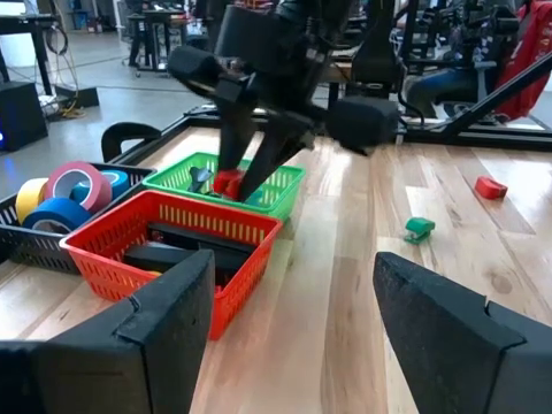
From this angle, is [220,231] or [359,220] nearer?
[220,231]

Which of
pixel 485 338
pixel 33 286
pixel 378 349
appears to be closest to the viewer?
pixel 485 338

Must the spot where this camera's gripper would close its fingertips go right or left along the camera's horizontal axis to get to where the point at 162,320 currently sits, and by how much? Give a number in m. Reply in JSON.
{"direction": "left", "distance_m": 0.026}

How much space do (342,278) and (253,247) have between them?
0.086 m

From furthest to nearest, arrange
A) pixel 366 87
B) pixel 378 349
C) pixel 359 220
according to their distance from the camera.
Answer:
pixel 366 87, pixel 359 220, pixel 378 349

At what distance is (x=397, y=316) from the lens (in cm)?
9.3

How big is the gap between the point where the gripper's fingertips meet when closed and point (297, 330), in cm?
19.3

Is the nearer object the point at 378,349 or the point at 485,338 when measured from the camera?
the point at 485,338

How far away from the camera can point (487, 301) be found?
75 mm

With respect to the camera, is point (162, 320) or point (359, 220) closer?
point (162, 320)

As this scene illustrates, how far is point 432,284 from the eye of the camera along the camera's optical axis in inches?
3.28

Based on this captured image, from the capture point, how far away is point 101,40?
13.241ft

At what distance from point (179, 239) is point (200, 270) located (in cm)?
27.8

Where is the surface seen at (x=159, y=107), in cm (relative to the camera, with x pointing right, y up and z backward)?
(-101.4, 86.2, -319.3)

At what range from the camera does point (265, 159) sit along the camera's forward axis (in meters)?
0.310

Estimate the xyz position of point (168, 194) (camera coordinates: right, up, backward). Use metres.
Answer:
(-0.107, 0.012, -0.367)

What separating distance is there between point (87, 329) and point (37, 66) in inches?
132.63

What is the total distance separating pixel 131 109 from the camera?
3.145 meters

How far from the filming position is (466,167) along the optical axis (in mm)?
582

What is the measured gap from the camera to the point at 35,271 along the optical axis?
34.3cm

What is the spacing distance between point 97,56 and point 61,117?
4.392 ft

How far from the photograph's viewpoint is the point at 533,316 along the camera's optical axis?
30.5 cm

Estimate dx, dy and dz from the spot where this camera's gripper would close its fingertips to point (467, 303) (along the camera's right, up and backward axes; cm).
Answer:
(3.2, 0.1, 3.5)

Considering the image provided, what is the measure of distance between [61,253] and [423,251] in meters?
0.348

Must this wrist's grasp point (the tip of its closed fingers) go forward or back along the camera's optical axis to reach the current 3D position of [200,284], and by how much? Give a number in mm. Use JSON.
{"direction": "back", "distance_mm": 22}

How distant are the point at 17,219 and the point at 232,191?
9.45 inches

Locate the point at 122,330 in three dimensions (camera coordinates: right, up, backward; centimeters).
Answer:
(-2.6, -2.1, -6.1)
